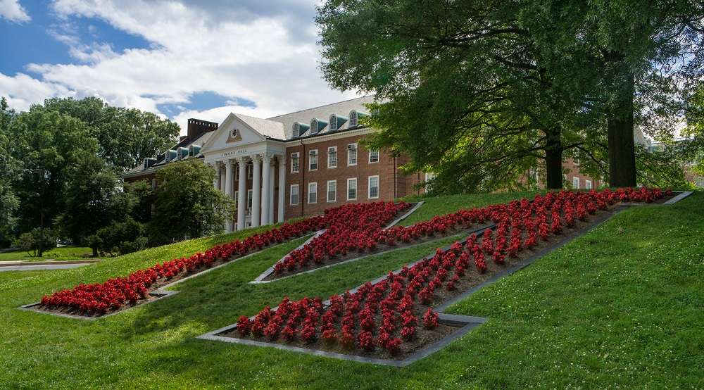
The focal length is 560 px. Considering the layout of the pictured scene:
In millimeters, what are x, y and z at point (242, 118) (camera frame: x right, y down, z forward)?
(-10217, -7129, 52562)

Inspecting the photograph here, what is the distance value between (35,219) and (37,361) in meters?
59.8

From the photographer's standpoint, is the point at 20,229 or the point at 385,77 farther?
the point at 20,229

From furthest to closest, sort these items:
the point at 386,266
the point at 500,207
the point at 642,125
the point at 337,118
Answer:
the point at 337,118 > the point at 642,125 > the point at 500,207 > the point at 386,266

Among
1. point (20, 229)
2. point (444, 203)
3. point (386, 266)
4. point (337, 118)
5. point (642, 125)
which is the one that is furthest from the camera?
point (20, 229)

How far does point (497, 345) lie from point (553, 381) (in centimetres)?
101

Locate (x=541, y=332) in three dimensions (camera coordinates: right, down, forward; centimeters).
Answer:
(234, 170, 694)

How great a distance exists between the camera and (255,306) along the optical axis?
1067 cm

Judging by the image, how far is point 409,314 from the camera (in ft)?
26.1

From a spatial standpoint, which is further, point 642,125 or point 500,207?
point 642,125

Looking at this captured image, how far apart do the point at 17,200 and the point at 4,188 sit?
1.44 meters

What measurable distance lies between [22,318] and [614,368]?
12.0m

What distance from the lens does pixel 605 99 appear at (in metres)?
15.8

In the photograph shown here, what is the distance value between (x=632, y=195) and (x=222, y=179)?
49627mm

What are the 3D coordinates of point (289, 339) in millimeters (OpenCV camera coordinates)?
(-935, 2171, 8453)

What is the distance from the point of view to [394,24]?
18.2 m

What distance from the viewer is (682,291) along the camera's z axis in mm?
7508

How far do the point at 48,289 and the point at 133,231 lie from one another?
3207 centimetres

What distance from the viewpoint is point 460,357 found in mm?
6629

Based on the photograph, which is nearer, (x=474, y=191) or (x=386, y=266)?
(x=386, y=266)

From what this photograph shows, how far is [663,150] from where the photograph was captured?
74.7 ft

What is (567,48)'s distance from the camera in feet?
48.9

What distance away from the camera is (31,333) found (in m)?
10.9
